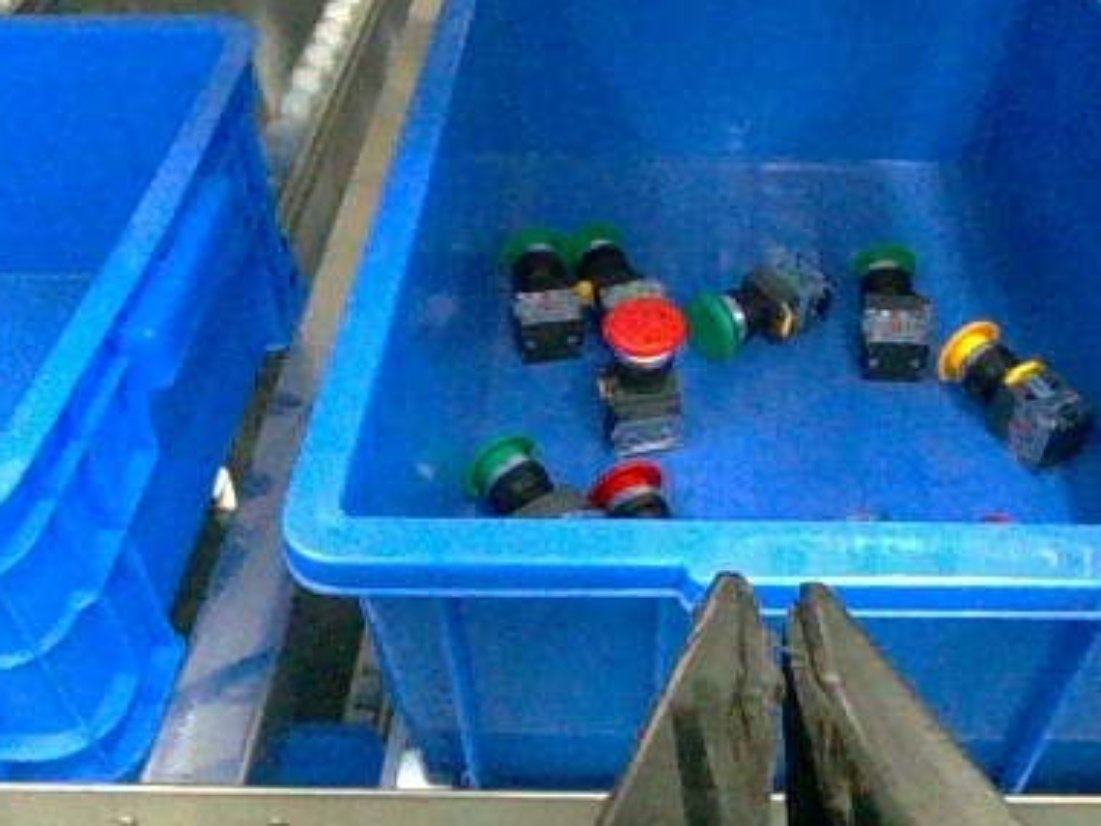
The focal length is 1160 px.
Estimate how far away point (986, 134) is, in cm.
76.2
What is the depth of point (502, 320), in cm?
65.1
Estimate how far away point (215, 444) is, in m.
0.537
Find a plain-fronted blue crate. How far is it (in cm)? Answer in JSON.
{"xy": [1018, 134], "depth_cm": 71.0}
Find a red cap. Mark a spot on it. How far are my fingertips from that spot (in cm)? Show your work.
Where the fingertips would meet: at (761, 605), depth ≈ 10.2 cm
Red cap: at (644, 328), depth ≈ 56.0 cm
Forward = object depth - fingertip depth = 56.0 - 10.2 = 45.8 cm
Right of the fingertips ≈ -1.6 cm
Down from the fingertips ≈ -3.7 cm
Straight-line distance = sqrt(forward^2 + right^2 + down^2) = sqrt(45.8^2 + (-1.6)^2 + (-3.7)^2) = 46.0 cm
